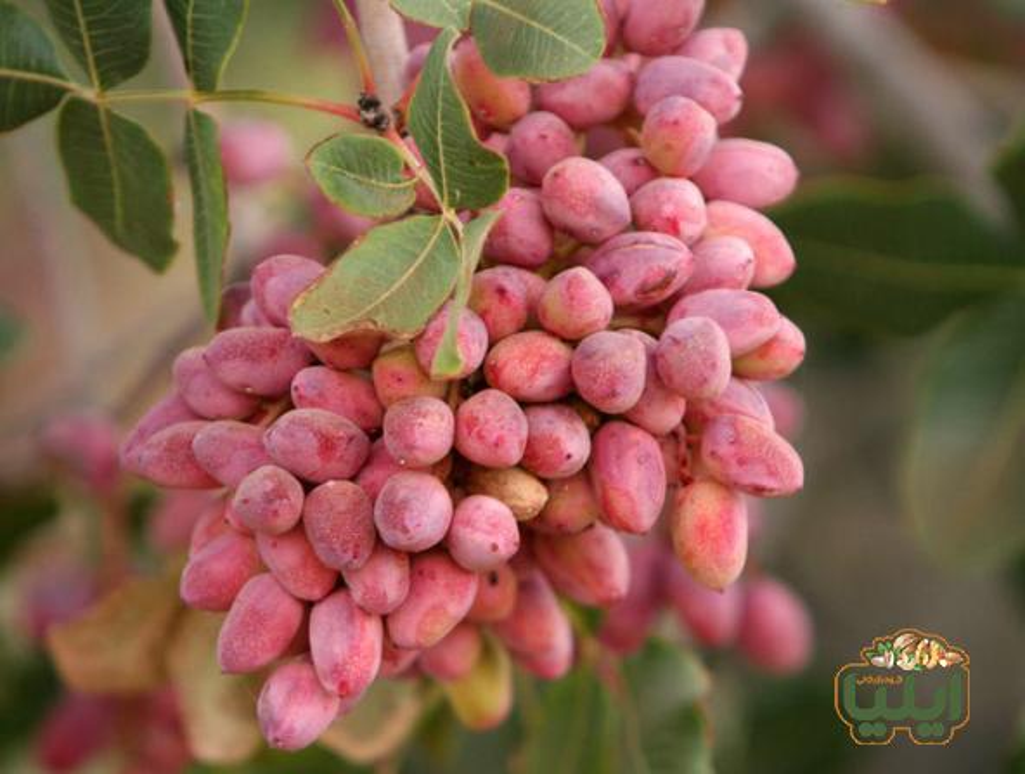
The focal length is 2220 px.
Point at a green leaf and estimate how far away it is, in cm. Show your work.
Position in the image: (206, 208)
Opposite edges: (199, 111), (215, 321)
Span in the image = sqrt((215 - 199)**2 + (321 - 111)**2) = 211 px
Physical span ~ 4.4 cm
Depth = focal length * physical span / span in the image = 2220 * 4.4 / 211 = 46.3 cm
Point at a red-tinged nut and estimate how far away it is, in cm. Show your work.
Position in the image: (627, 477)
Opposite edges: (618, 423), (638, 534)
Span in the image = sqrt((638 - 618)**2 + (534 - 423)**2) = 113 px
Physical span ~ 2.2 cm
Depth = focal length * physical span / span in the image = 2220 * 2.2 / 113 = 43.2 cm
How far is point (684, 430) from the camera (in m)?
0.446
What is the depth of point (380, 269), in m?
0.426
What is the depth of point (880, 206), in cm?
60.9
